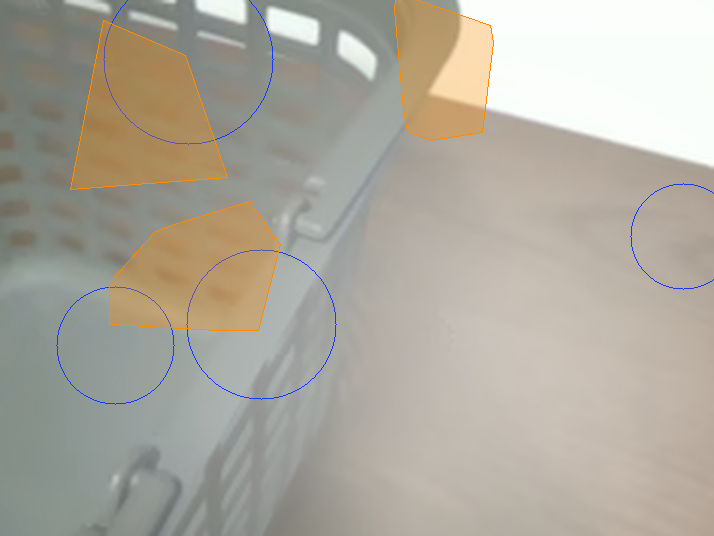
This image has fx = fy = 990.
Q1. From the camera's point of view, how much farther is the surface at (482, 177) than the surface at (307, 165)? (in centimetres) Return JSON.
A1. {"estimate_cm": 24.6}

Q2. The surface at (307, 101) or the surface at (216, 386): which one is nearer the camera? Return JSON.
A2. {"estimate": "surface at (216, 386)"}

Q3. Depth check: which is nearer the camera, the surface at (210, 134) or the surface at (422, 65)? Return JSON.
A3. {"estimate": "surface at (422, 65)"}

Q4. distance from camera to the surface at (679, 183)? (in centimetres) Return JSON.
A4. {"estimate_cm": 73.1}

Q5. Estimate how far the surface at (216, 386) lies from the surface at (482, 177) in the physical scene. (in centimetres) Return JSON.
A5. {"estimate_cm": 48.7}

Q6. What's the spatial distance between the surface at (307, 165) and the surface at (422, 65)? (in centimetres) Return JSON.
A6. {"estimate_cm": 13.6}

